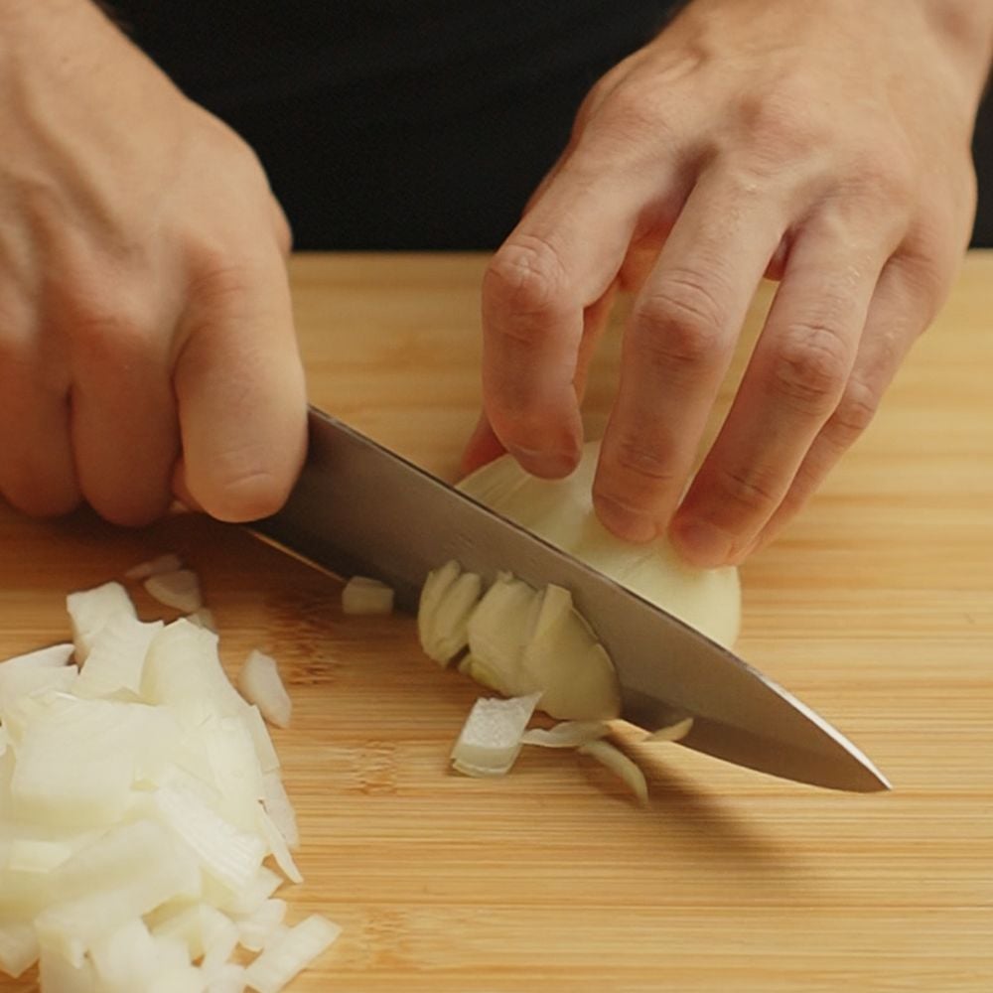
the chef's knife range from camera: 57.9 centimeters
